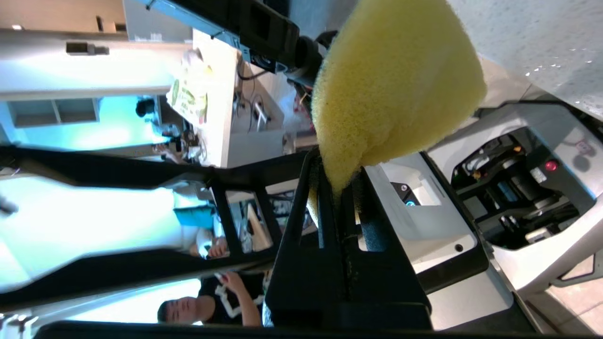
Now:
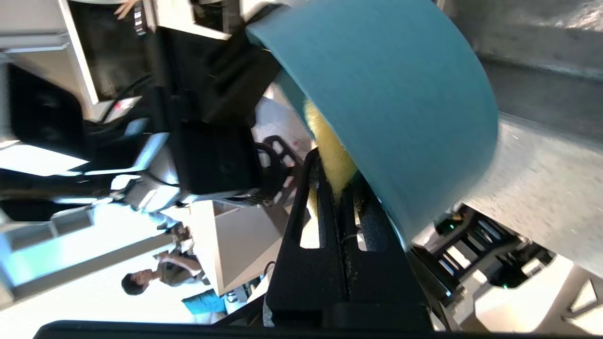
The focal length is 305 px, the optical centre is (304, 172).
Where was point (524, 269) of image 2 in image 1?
[527, 236]
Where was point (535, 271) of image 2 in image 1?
[538, 239]
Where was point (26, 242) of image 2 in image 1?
[29, 122]
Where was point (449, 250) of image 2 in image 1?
[465, 202]
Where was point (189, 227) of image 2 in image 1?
[200, 134]
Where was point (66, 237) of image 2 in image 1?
[69, 126]
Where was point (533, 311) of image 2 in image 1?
[524, 273]
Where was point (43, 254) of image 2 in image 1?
[45, 137]
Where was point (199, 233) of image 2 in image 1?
[211, 141]
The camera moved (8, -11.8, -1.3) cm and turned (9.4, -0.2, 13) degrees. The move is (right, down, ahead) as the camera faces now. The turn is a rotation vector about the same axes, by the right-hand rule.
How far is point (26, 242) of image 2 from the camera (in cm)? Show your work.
In image 1: (29, 122)
Lens distortion: small
With the camera's turn undone = (29, 122) rotated by (-9.4, 0.2, -13) degrees = (31, 235)
Disparity in y = 235 − 242 = -7 px, too small to triangulate
Estimated depth ≈ 387.0 cm
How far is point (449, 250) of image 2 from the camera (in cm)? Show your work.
In image 1: (465, 202)
Lens distortion: small
With the camera's turn undone = (465, 202) rotated by (-9.4, 0.2, -13) degrees = (478, 215)
Disparity in y = 215 − 250 = -35 px
Pixels from centre = 215 − 172 = 43 px
Depth = (focal length × move down − pixels from centre × move ahead) / disparity = (305 × (-11.8) − 43 × (-1.3)) / (-35) = (-3599 − (-55.9)) / (-35) = -3543.1 / (-35) = 101.2 cm
